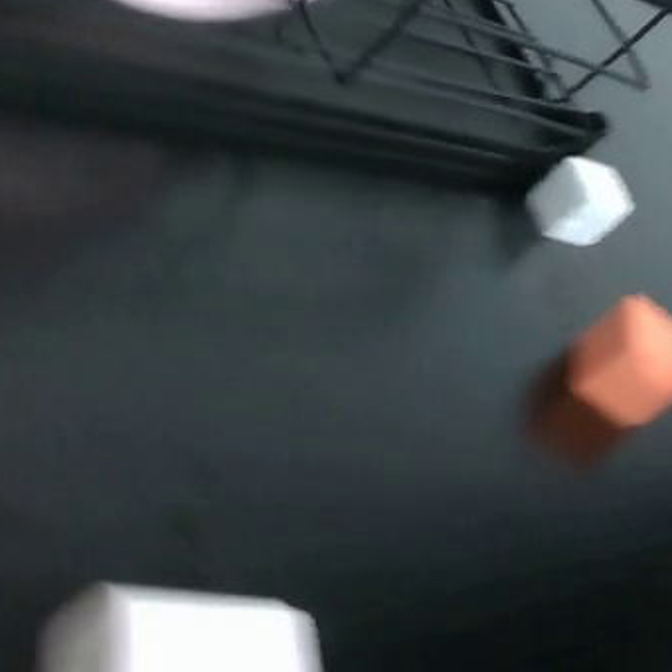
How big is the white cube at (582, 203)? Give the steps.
True size ≈ 4.5 cm
Opposite edges: (549, 171), (610, 231)
Size in the image = √((610 - 549)² + (231 - 171)²) = 86 px
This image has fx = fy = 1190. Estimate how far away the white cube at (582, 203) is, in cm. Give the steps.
Distance from the camera = focal length × true size / size in the image = 1190 × 4.5 / 86 = 62.3 cm
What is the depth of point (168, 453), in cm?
34.9
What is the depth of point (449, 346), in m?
0.48
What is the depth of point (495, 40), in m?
0.69
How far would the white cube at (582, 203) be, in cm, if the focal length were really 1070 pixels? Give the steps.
Distance from the camera = focal length × true size / size in the image = 1070 × 4.5 / 86 = 56.0 cm
